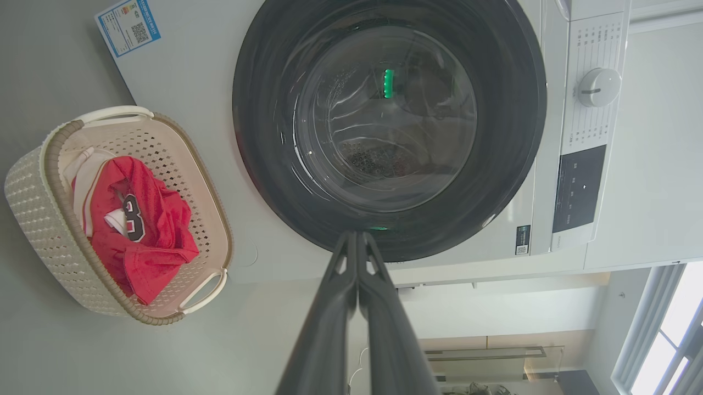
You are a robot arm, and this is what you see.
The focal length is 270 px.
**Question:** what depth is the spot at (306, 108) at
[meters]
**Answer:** 0.437 m

